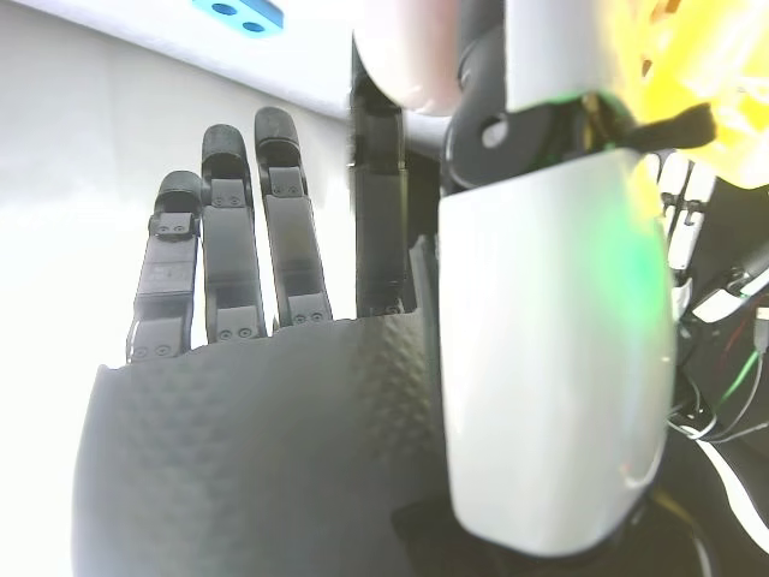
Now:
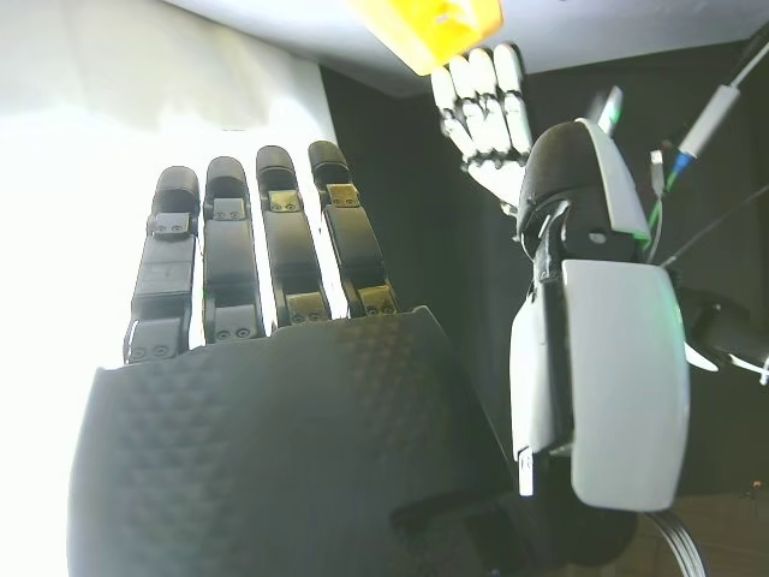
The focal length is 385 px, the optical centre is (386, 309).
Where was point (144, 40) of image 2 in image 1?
[196, 121]
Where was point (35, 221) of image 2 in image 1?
[32, 329]
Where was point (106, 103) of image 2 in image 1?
[139, 192]
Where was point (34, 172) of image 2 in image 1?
[41, 271]
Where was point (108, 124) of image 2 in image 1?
[138, 215]
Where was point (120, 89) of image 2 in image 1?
[159, 176]
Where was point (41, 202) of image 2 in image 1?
[43, 306]
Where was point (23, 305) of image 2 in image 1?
[0, 427]
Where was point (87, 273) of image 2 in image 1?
[82, 387]
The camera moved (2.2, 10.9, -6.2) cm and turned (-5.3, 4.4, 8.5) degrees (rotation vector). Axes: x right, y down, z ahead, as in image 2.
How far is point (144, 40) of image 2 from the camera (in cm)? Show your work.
Match in image 1: (196, 121)
Lens distortion: too large to triangulate
Estimated depth ≈ 40.1 cm
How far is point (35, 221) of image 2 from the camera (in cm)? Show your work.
Match in image 1: (32, 329)
Lens distortion: too large to triangulate
Estimated depth ≈ 32.1 cm
